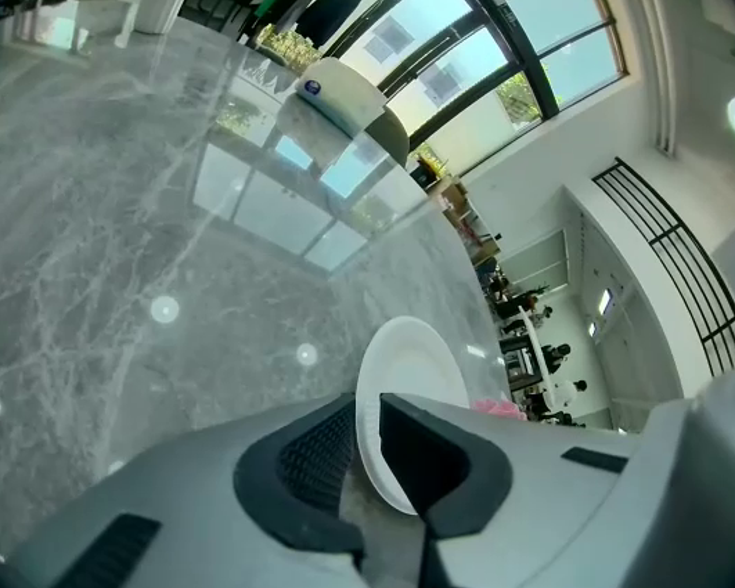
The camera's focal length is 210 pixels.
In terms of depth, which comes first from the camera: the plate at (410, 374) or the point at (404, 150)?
plate at (410, 374)
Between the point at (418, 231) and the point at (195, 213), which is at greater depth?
point at (418, 231)
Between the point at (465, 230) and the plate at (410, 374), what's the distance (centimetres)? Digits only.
332.6
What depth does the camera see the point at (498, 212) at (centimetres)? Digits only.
320.5
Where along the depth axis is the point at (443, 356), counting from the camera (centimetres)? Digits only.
19.5
